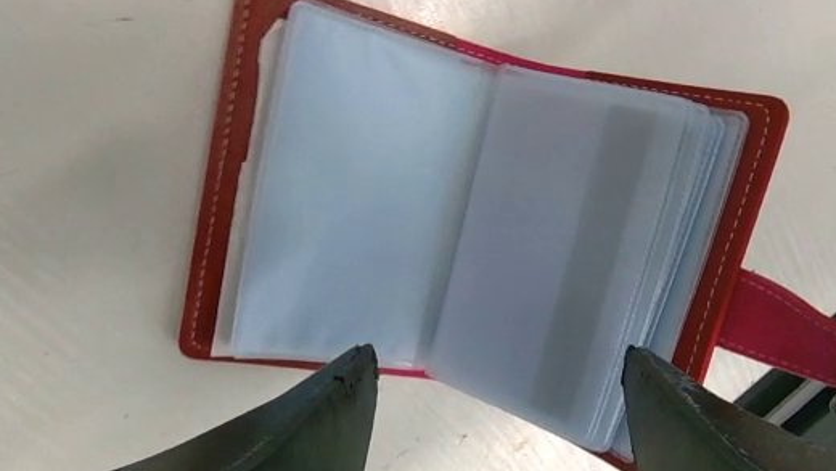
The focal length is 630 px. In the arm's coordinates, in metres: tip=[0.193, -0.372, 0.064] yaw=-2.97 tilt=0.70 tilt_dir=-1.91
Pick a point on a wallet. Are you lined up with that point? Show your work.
Wallet: at (489, 214)
Going straight down, the gripper lands at: (439, 302)
Offset right in the picture ≈ 0.015 m
Offset up in the picture ≈ 0.027 m
Picture right, in the arm's axes = (cos(yaw), sin(yaw)) = (cos(-2.97), sin(-2.97)) = (-0.985, -0.171)
Picture up, in the arm's axes = (-sin(yaw), cos(yaw)) = (0.171, -0.985)
Move = offset right × picture right + offset up × picture up = 0.015 × (-0.985, -0.171) + 0.027 × (0.171, -0.985) = (-0.010, -0.029) m
Goal = tip + move = (0.193, -0.372) + (-0.010, -0.029) = (0.183, -0.401) m
Length of the move = √((-0.010)² + (-0.029)²) = 0.031 m
Lined up (within 0.02 m)? 0.031 ≥ 0.02, so no
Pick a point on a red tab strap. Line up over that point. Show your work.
Red tab strap: at (770, 325)
Going straight down, the gripper lands at: (439, 302)
Offset right in the picture ≈ 0.059 m
Offset up in the picture ≈ 0.009 m (as if seen from straight overhead; perspective puts the point's pixel below the landing spot)
Picture right, in the arm's axes = (cos(yaw), sin(yaw)) = (cos(-2.97), sin(-2.97)) = (-0.985, -0.171)
Picture up, in the arm's axes = (-sin(yaw), cos(yaw)) = (0.171, -0.985)
Move = offset right × picture right + offset up × picture up = 0.059 × (-0.985, -0.171) + 0.009 × (0.171, -0.985) = (-0.057, -0.019) m
Goal = tip + move = (0.193, -0.372) + (-0.057, -0.019) = (0.136, -0.391) m
Length of the move = √((-0.057)² + (-0.019)²) = 0.060 m
Already lined up (within 0.02 m)? 0.060 ≥ 0.02, so no
